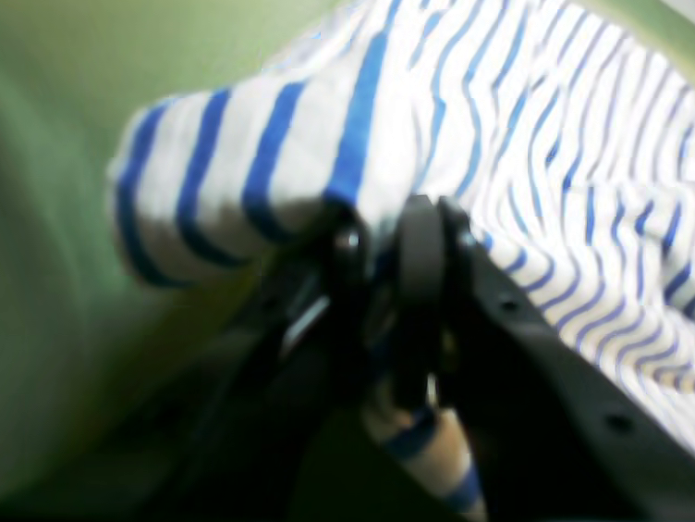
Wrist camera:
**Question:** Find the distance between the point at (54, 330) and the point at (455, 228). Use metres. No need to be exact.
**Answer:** Around 0.15 m

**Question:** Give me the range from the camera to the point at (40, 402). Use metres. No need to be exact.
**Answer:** Around 0.17 m

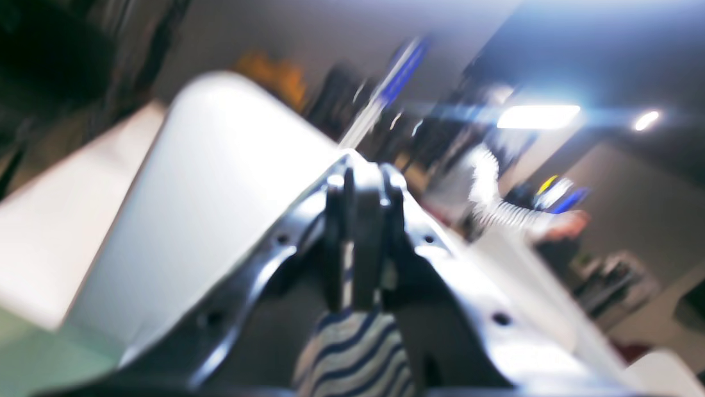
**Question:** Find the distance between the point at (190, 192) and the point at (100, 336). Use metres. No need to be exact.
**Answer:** Around 0.33 m

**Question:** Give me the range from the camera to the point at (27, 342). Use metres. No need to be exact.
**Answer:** Around 0.49 m

